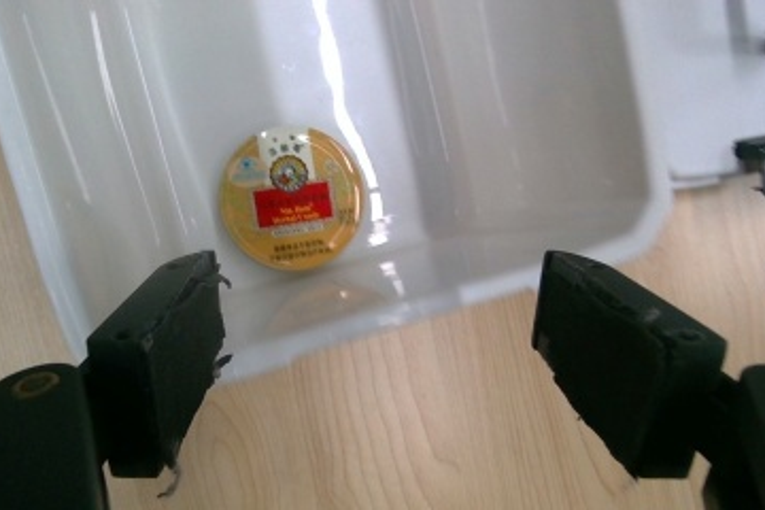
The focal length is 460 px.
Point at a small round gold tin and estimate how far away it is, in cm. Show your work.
Location: (296, 198)
Opposite edges: (219, 198), (362, 198)
Span in pixels = 362 − 219 = 143 px
True span ≈ 7.1 cm
Distance from the camera = focal length × true span ÷ span in pixels = 460 × 7.1 ÷ 143 = 22.8 cm
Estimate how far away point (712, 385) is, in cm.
6.5
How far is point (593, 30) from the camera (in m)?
0.267
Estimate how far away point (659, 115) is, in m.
0.265
